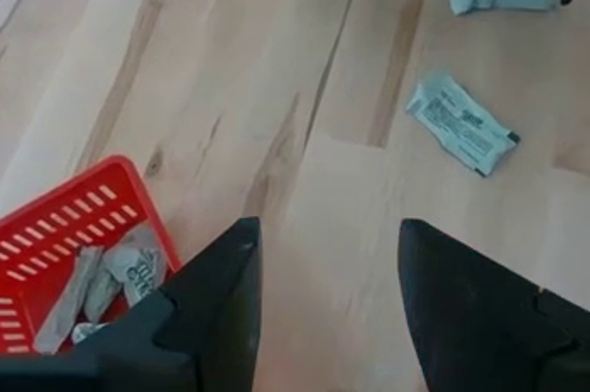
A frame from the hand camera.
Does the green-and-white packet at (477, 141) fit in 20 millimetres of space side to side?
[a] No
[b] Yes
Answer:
a
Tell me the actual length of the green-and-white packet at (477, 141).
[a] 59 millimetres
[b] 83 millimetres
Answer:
a
